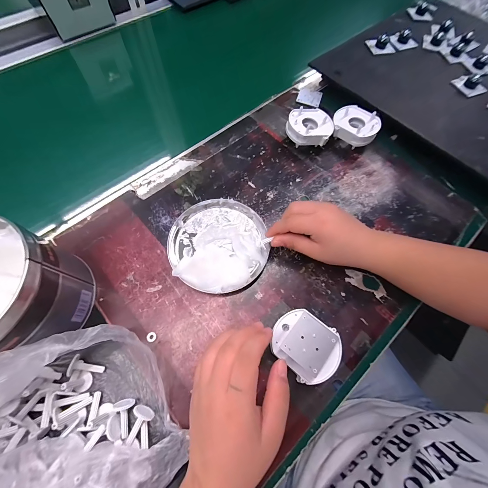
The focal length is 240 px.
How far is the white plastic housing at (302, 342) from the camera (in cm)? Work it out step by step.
Endpoints: (280, 316), (332, 375)
True size ≈ 8.0 cm
Size in pixels = √((332 − 280)² + (375 − 316)²) = 79 px
Distance = focal length × true size ÷ size in pixels = 240 × 8.0 ÷ 79 = 24.3 cm
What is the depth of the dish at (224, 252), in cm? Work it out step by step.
Endpoints: (166, 246), (270, 246)
True size ≈ 13.4 cm
Size in pixels = 270 − 166 = 104 px
Distance = focal length × true size ÷ size in pixels = 240 × 13.4 ÷ 104 = 30.9 cm
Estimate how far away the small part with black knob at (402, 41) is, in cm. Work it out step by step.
Endpoints: (390, 43), (411, 33)
True size ≈ 4.5 cm
Size in pixels = √((411 − 390)² + (43 − 33)²) = 23 px
Distance = focal length × true size ÷ size in pixels = 240 × 4.5 ÷ 23 = 47.0 cm
